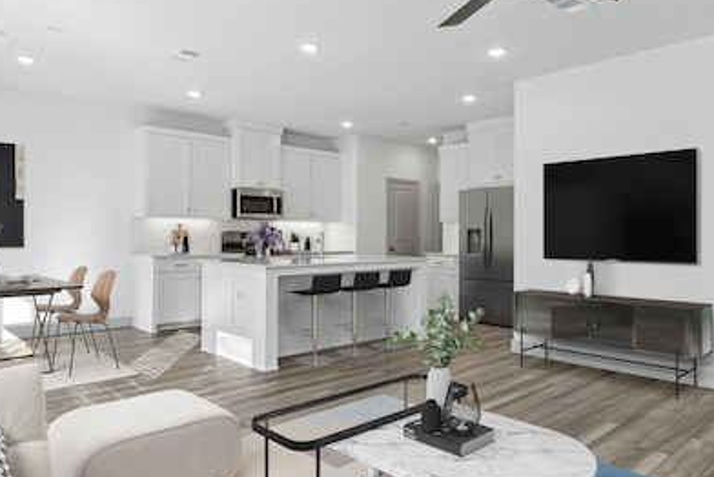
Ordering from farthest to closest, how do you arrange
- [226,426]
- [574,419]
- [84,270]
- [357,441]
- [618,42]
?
1. [84,270]
2. [618,42]
3. [574,419]
4. [226,426]
5. [357,441]

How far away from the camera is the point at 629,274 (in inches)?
192

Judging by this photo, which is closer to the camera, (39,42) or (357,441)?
(357,441)

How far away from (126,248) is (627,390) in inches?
231

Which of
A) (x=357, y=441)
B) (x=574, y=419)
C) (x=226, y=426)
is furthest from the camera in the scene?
(x=574, y=419)

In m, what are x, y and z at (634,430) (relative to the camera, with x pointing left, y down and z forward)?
(-1.76, 1.22, 3.51)

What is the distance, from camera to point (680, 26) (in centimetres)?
416

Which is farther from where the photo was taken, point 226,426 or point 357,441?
point 226,426

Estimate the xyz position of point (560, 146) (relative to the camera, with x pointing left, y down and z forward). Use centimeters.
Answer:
(-196, -89, 532)

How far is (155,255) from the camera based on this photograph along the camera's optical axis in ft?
22.7

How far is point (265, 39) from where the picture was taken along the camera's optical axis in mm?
4495

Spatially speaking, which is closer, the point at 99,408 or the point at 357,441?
the point at 357,441

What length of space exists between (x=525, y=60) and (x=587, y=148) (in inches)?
39.1

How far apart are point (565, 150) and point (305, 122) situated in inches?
154

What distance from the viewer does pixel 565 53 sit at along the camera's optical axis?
4.79 m

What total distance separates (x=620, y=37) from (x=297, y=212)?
5287mm

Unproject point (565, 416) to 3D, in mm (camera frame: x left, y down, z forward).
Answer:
(-1419, 1209, 3768)

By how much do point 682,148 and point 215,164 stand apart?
219 inches

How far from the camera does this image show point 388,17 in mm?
4018

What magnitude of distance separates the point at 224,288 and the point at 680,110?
4.39 metres

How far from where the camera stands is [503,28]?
4208 mm

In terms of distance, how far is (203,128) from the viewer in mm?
7698

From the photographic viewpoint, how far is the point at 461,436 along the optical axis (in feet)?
7.16
